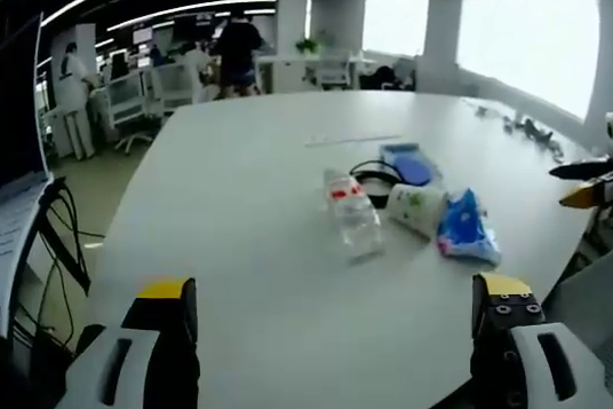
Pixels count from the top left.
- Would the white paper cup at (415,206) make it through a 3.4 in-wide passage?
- yes
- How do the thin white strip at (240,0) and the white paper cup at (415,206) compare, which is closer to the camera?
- the white paper cup
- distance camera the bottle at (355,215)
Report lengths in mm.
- around 329 mm
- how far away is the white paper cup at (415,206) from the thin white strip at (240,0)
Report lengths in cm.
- around 636.6 cm
